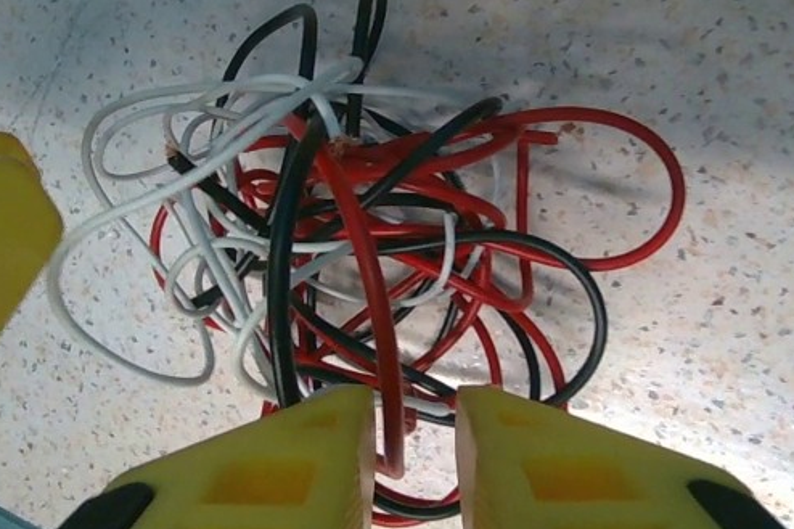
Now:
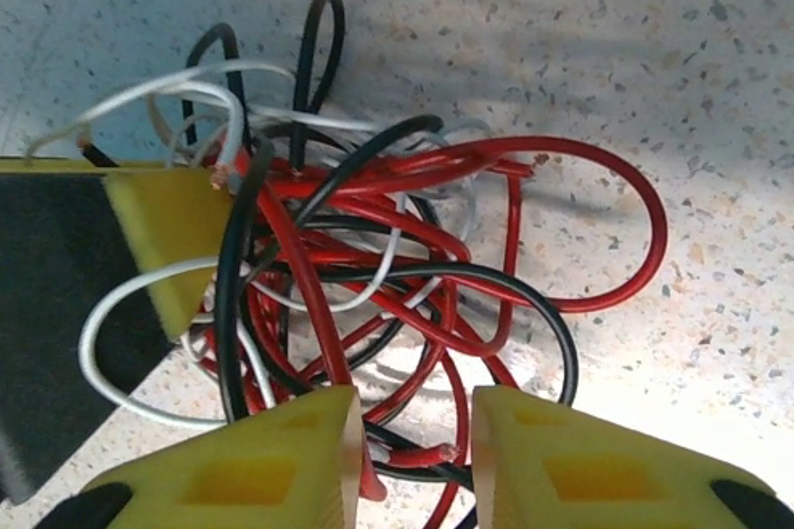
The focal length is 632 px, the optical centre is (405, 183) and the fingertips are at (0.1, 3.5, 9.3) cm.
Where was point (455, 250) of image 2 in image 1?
[494, 218]
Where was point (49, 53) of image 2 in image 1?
[84, 31]
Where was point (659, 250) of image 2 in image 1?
[676, 215]
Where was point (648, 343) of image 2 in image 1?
[664, 304]
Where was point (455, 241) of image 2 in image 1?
[495, 211]
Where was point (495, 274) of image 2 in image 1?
[534, 240]
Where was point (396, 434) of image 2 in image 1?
[437, 380]
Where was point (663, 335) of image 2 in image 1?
[678, 297]
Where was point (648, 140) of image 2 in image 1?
[666, 111]
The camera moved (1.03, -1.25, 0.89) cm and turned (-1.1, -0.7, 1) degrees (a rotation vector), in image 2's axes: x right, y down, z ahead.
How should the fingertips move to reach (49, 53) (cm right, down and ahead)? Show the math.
Same point in image 1: (84, 31)
Lens distortion: small
Corrected for the turn = (84, 31) rotated by (1.1, 0.7, -1) degrees = (89, 25)
Shift in x = 89 - 49 = 40 px
Pixels from centre = 89 - 405 = -316 px
Depth = (focal length * move right - pixels from centre * move ahead) / shift = (632 * 1.03 - (-316) * 0.89) / 40 = (650.96 - (-281.24)) / 40 = 932.2 / 40 = 23.3 cm
Right of the camera: about -13.3 cm
Down from the camera: about -4.8 cm
Offset = (right, down, depth) - fingertips = (-13.3, -4.8, 23.3) - (0.1, 3.5, 9.3) = (-13.4, -8.3, 14.0) cm
Is that point where the fingertips would close? no
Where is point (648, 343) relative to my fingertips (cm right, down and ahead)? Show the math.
Same point in image 1: (664, 304)
Lens distortion: small
Corrected for the turn = (664, 304) rotated by (1.1, 0.7, -1) degrees = (674, 287)
Shift in y = 287 - 343 = -56 px
Pixels from centre = 287 - 183 = 104 px
Depth = (focal length * move down - pixels from centre * move ahead) / shift = (632 * (-1.25) - 104 * 0.89) / (-56) = (-790 - 92.56) / (-56) = -882.56 / (-56) = 15.8 cm
Right of the camera = (x - centre x) * depth / focal length = (648 - 405) * 15.8 / 632 = 6.1 cm
Down from the camera = (y - centre y) * depth / focal length = (343 - 183) * 15.8 / 632 = 4.0 cm
Offset = (right, down, depth) - fingertips = (6.1, 4.0, 15.8) - (0.1, 3.5, 9.3) = (6.0, 0.5, 6.5) cm
Is that point where the fingertips would close? no
